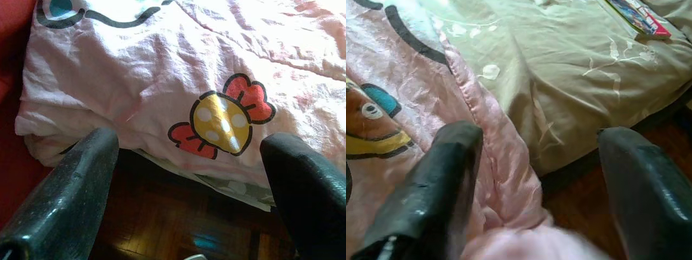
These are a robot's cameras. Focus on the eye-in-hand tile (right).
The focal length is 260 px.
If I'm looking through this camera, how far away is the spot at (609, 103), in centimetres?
45.4
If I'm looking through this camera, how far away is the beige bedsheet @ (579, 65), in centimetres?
42.2
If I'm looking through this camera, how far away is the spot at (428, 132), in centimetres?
23.5
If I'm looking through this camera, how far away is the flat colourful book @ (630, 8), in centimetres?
62.3
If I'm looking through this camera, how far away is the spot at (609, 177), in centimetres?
9.3
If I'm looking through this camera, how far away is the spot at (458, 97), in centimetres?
26.5
